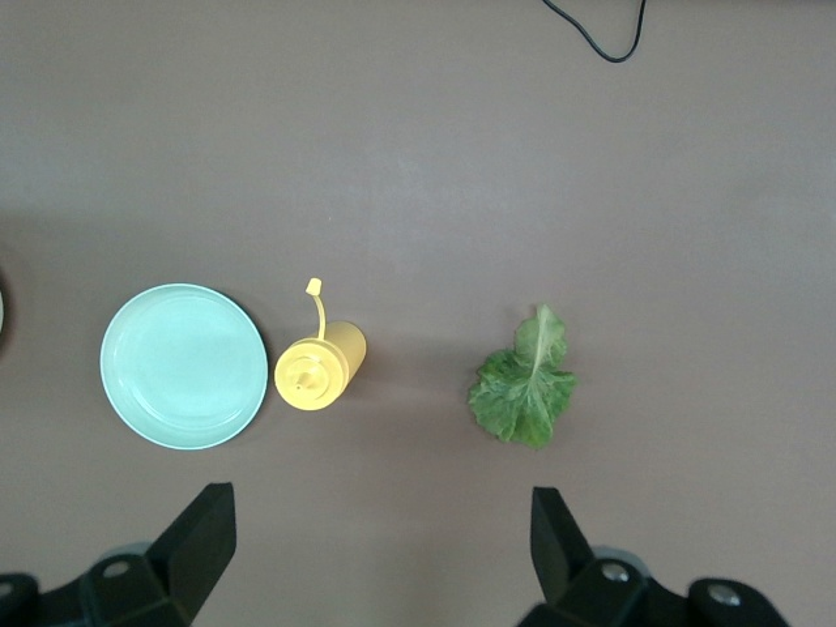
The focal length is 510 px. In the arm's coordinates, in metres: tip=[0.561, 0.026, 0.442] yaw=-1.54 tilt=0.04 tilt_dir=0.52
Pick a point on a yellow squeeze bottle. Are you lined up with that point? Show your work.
Yellow squeeze bottle: at (318, 366)
Where the gripper would land: (416, 336)
Error right in the image ≈ -0.082 m
Error up in the image ≈ -0.005 m
Image right, in the arm's axes = (cos(yaw), sin(yaw)) = (cos(-1.54), sin(-1.54)) = (0.031, -1.000)
Image up, in the arm's axes = (-sin(yaw), cos(yaw)) = (1.000, 0.031)
Move = error right · image right + error up · image up = -0.082 · (0.031, -1.000) + (-0.005) · (1.000, 0.031) = (-0.008, 0.082) m
Target = tip + move = (0.561, 0.026) + (-0.008, 0.082) = (0.553, 0.108) m
Distance to move = √((-0.008)² + 0.082²) = 0.082 m
Lined up (within 0.02 m)? 0.082 ≥ 0.02, so no
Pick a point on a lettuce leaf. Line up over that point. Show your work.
Lettuce leaf: at (517, 397)
Where the gripper would land: (416, 336)
Error right in the image ≈ 0.119 m
Error up in the image ≈ -0.072 m
Image right, in the arm's axes = (cos(yaw), sin(yaw)) = (cos(-1.54), sin(-1.54)) = (0.031, -1.000)
Image up, in the arm's axes = (-sin(yaw), cos(yaw)) = (1.000, 0.031)
Move = error right · image right + error up · image up = 0.119 · (0.031, -1.000) + (-0.072) · (1.000, 0.031) = (-0.068, -0.121) m
Target = tip + move = (0.561, 0.026) + (-0.068, -0.121) = (0.493, -0.095) m
Distance to move = √((-0.068)² + (-0.121)²) = 0.139 m
Already lined up (within 0.02 m)? 0.139 ≥ 0.02, so no
